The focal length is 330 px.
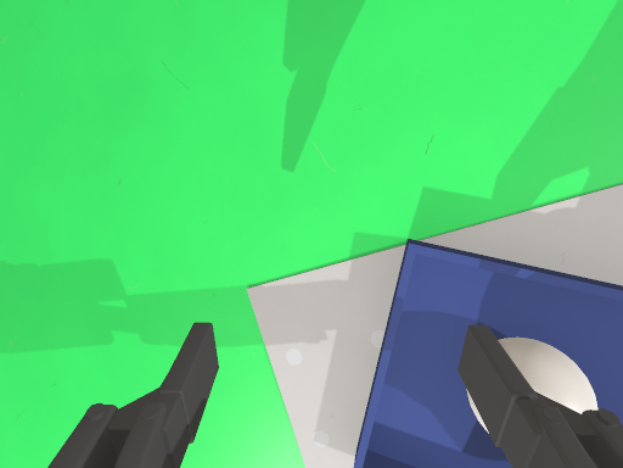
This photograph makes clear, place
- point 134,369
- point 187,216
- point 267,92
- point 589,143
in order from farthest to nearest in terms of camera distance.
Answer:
1. point 134,369
2. point 187,216
3. point 267,92
4. point 589,143

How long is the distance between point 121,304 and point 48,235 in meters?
0.07

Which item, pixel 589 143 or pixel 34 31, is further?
pixel 34 31

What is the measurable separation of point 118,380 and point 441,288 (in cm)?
21.8

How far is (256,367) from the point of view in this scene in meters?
0.20

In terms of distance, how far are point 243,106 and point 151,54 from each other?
0.07 meters

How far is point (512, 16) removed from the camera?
146 mm

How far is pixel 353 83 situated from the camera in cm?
16.5

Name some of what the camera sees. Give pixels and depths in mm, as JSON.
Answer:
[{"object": "tray", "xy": [433, 339], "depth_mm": 166}]

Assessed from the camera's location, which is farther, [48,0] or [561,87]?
[48,0]

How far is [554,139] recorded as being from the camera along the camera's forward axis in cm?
14.7

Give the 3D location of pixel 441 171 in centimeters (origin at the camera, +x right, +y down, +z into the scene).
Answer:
(6.3, -3.0, 16.0)

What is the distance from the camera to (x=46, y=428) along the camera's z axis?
248 mm

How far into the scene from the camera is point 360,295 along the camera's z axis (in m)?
0.18

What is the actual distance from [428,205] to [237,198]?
0.10m

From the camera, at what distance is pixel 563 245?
5.92 inches

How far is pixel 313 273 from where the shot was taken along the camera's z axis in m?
0.18

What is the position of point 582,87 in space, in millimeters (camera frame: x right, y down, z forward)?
(117, -63, 143)
